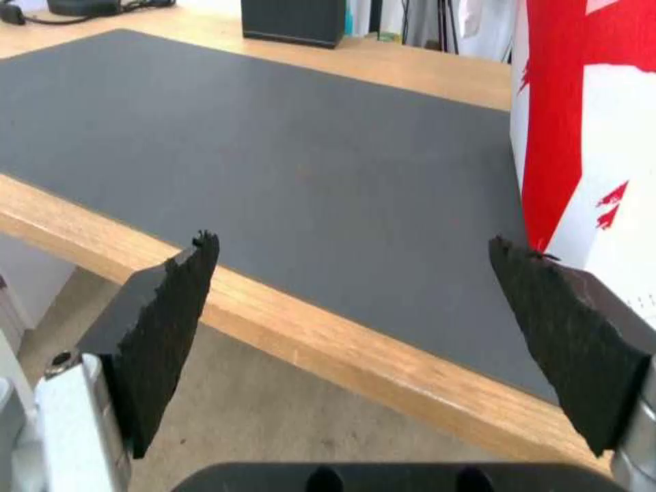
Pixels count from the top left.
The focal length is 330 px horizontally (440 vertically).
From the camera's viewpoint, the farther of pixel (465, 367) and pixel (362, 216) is pixel (362, 216).
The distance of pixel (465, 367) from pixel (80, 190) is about 14.0 in.
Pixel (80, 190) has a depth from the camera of 12.6 in.
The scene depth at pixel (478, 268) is 10.8 in.
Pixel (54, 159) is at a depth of 14.0 in.
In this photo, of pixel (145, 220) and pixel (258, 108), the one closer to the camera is pixel (145, 220).
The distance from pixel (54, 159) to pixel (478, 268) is 16.9 in.
